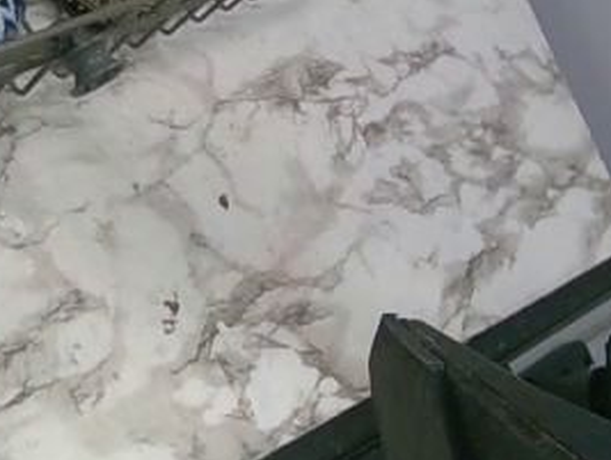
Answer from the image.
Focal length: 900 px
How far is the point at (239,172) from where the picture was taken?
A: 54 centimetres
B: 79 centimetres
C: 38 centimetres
A: 54 centimetres
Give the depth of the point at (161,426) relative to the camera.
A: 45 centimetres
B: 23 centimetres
A: 45 centimetres
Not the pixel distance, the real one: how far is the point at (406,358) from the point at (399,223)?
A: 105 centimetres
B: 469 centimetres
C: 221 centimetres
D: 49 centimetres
D: 49 centimetres
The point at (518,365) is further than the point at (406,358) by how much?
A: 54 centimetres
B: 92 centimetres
A: 54 centimetres
